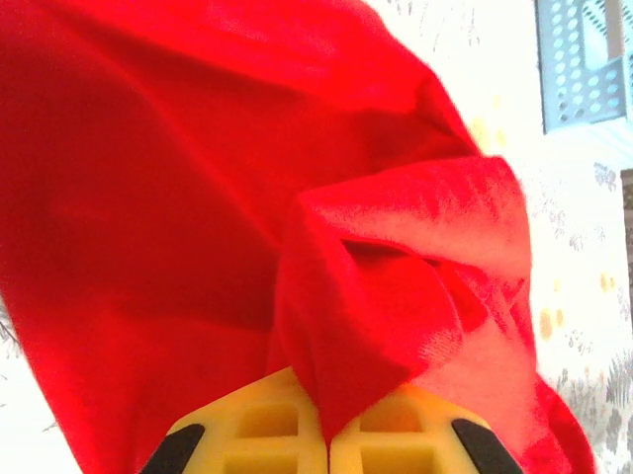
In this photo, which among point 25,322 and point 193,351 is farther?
point 193,351

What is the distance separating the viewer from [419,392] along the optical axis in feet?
0.24

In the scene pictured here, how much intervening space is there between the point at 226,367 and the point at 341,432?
0.11m

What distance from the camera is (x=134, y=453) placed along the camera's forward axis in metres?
0.14

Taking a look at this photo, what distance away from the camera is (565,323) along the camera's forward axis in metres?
0.45

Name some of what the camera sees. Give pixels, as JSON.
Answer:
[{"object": "t-shirt", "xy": [396, 327]}]

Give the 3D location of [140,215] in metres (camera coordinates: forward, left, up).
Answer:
(0.156, 0.073, 0.009)

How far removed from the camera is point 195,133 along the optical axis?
0.578 ft

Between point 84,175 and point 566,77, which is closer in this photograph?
point 84,175

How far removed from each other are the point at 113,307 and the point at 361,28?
0.701 feet

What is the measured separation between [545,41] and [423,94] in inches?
11.90

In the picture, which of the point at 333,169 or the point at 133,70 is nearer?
the point at 133,70

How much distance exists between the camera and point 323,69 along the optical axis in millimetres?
229

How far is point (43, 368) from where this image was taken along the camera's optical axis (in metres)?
0.13

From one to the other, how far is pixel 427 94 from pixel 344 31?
0.07 meters

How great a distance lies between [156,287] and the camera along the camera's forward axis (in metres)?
0.16

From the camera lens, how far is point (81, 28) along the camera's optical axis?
152 millimetres

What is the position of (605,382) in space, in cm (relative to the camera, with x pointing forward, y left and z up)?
(52.2, -39.1, -19.9)
